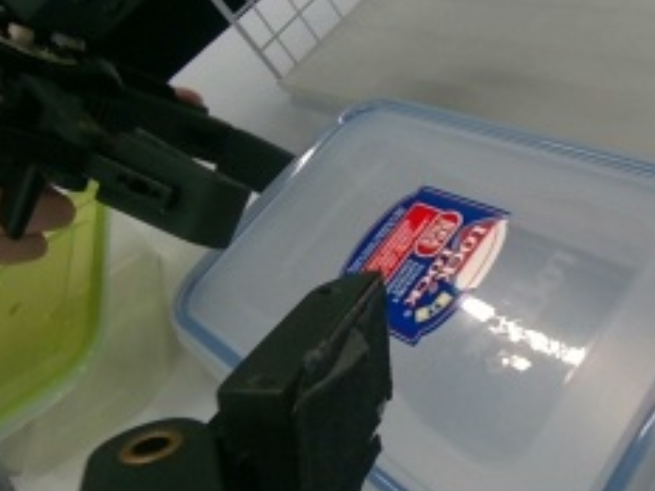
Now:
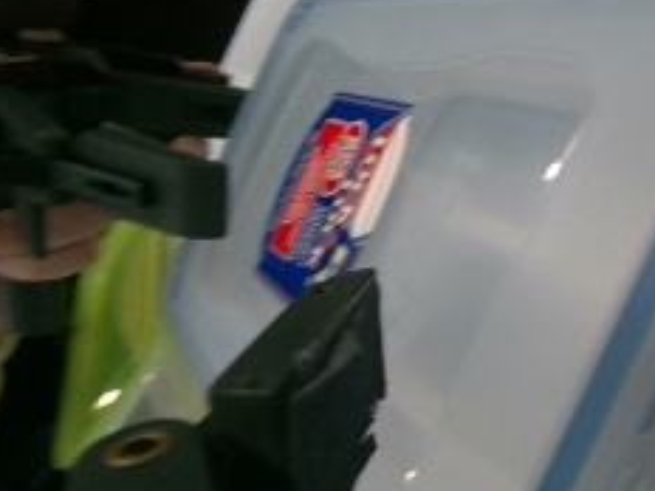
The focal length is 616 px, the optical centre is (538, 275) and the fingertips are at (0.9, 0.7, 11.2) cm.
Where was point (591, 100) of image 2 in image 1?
out of view
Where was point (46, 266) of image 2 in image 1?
[4, 250]
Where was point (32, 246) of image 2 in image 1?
[11, 226]
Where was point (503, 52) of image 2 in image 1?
[577, 197]
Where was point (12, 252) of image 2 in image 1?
out of view
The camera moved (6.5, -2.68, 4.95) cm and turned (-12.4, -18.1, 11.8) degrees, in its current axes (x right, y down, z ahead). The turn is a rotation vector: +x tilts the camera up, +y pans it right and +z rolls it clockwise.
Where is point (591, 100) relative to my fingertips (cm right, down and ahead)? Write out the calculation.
Same point in image 1: out of view, so can't triangulate
Depth by eye ≈ 9.7 cm
Right of the camera = (x - centre x) · depth / focal length = (591 - 538) · 9.7 / 616 = 0.8 cm
Down from the camera = (y - centre y) · depth / focal length = (100 - 275) · 9.7 / 616 = -2.8 cm
From the fingertips = (right, down, depth) - fingertips = (0.8, -2.8, 9.7) - (0.9, 0.7, 11.2) = (-0.1, -3.5, -1.5) cm
Between the fingers? no
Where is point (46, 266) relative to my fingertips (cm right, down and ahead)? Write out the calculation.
Same point in image 1: (4, 250)
Lens distortion: small
Corrected for the turn = (4, 250) rotated by (12.4, 18.1, -11.8) degrees = (266, 205)
Shift in x = 266 - 46 = 220 px
Pixels from centre = 266 - 538 = -272 px
Depth = (focal length · move right - pixels from centre · move ahead) / shift = (616 · 6.5 - (-272) · 4.95) / 220 = (4004 - (-1346.4)) / 220 = 5350.4 / 220 = 24.3 cm
Right of the camera ≈ -19.6 cm
Down from the camera ≈ -0.4 cm
From the fingertips = (right, down, depth) - fingertips = (-19.6, -0.4, 24.3) - (0.9, 0.7, 11.2) = (-20.5, -1.1, 13.1) cm
Between the fingers? no
